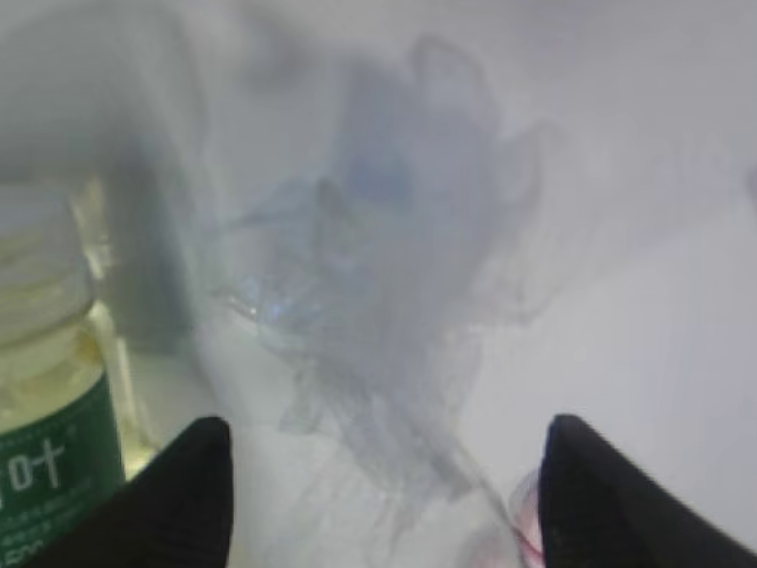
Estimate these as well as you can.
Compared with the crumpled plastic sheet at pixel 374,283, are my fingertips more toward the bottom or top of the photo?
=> Bottom
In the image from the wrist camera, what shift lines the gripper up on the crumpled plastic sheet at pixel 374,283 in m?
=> Left 0.003 m / up 0.015 m
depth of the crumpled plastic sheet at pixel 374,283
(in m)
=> 0.157 m
